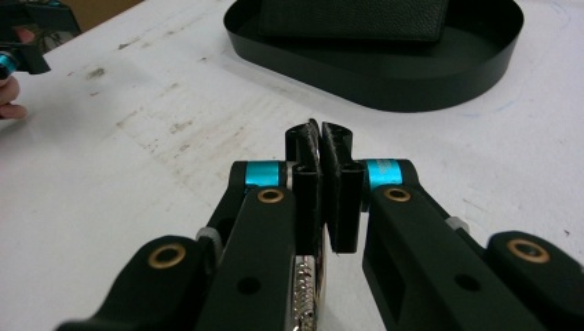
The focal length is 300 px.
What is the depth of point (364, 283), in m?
0.15
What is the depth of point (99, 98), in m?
0.34
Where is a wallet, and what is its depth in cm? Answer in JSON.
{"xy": [380, 19], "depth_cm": 26.9}
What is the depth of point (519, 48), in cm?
24.1
